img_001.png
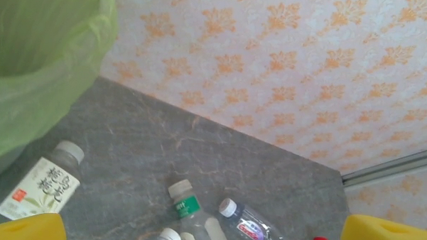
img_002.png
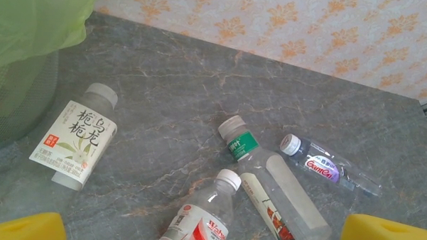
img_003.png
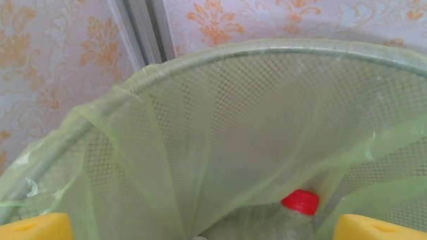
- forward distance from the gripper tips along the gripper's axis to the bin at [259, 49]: 98 mm
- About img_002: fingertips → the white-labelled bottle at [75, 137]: 252 mm
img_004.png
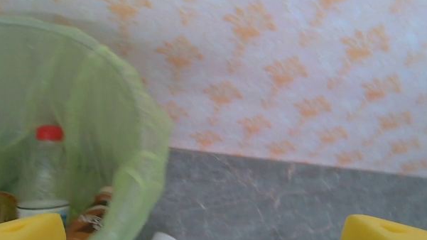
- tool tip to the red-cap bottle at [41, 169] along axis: 230 mm
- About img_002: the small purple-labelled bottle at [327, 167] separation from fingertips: 396 mm
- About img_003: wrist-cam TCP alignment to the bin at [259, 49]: right by 33 mm, up by 40 mm
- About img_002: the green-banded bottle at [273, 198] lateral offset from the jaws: right by 93 mm
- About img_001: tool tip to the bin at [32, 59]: 345 mm
